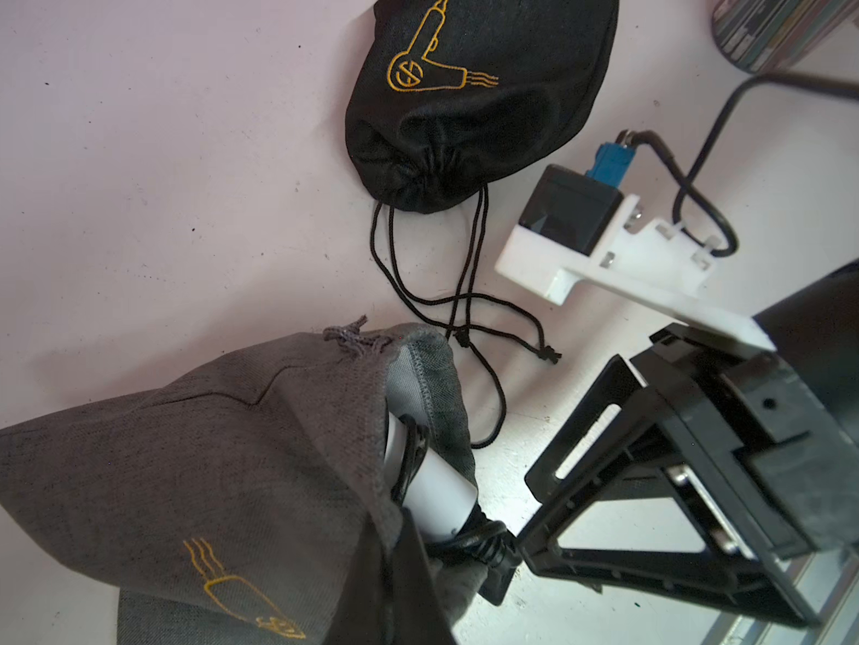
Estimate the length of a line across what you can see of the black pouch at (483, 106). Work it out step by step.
Physical size: about 16.2 cm
Edge pixels: (348, 106), (591, 106)
Size in pixels = 591 - 348 = 243 px
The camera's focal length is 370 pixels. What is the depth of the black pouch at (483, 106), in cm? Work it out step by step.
Distance from the camera = focal length * physical size / size in pixels = 370 * 16.2 / 243 = 24.7 cm
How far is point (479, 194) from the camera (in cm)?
28.5
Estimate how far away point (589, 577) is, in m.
0.139
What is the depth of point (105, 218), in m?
0.268
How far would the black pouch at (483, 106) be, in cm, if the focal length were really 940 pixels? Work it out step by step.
Distance from the camera = focal length * physical size / size in pixels = 940 * 16.2 / 243 = 62.7 cm
